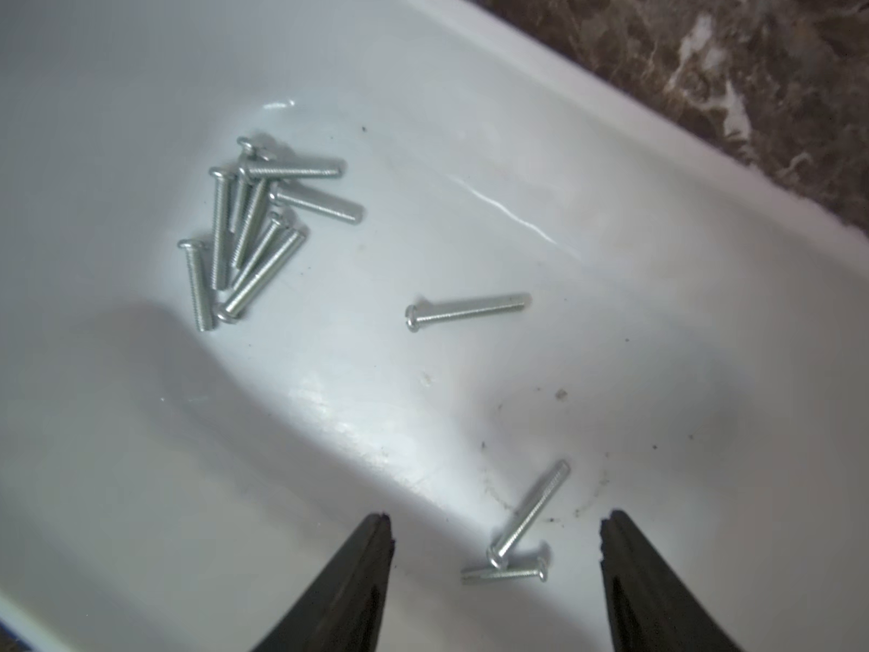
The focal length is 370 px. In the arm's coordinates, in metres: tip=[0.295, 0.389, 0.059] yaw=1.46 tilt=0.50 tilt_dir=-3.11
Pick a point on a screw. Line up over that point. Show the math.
Screw: pixel (543, 492)
Where the gripper would land: (500, 476)
Error right in the picture ~ 0.016 m
Error up in the picture ~ -0.005 m
Picture right, in the arm's axes = (cos(yaw), sin(yaw)) = (cos(1.46), sin(1.46)) = (0.111, 0.994)
Picture up, in the arm's axes = (-sin(yaw), cos(yaw)) = (-0.994, 0.111)
Move = error right * picture right + error up * picture up = 0.016 * (0.111, 0.994) + (-0.005) * (-0.994, 0.111) = (0.007, 0.015) m
New position = tip + move = (0.295, 0.389) + (0.007, 0.015) = (0.302, 0.404) m
Distance to move = sqrt(0.007**2 + 0.015**2) = 0.017 m
Lined up to begin with (within 0.02 m)? 0.017 < 0.02, so yes
